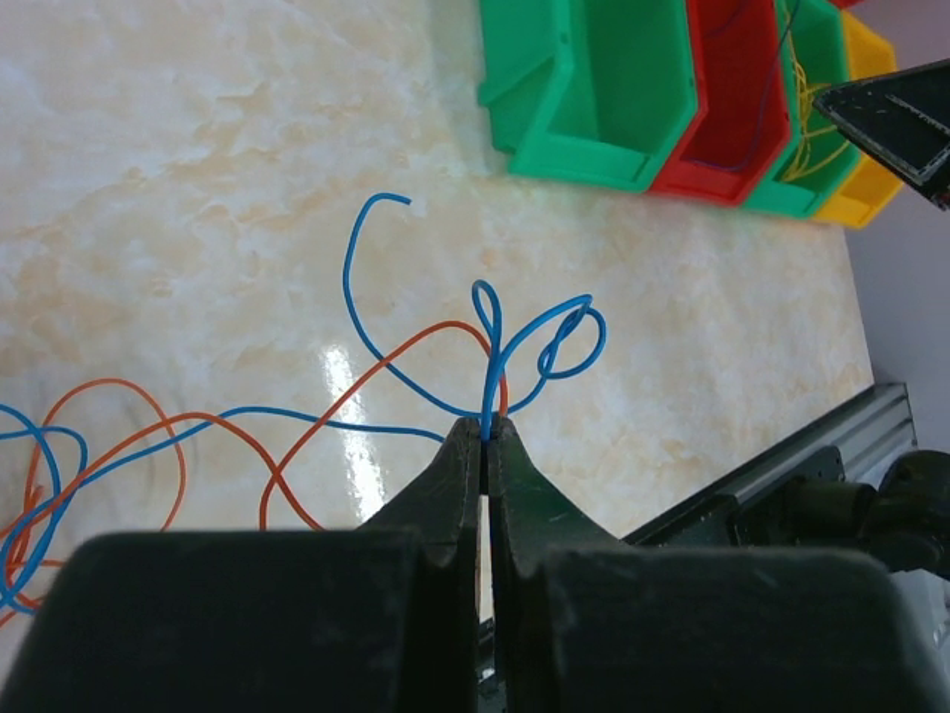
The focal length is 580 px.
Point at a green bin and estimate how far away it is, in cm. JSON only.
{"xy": [588, 89], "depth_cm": 43.0}
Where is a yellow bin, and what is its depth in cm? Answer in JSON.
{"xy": [872, 186], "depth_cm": 59.9}
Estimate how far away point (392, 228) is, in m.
0.327
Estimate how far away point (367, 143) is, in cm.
32.3
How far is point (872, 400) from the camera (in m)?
0.664
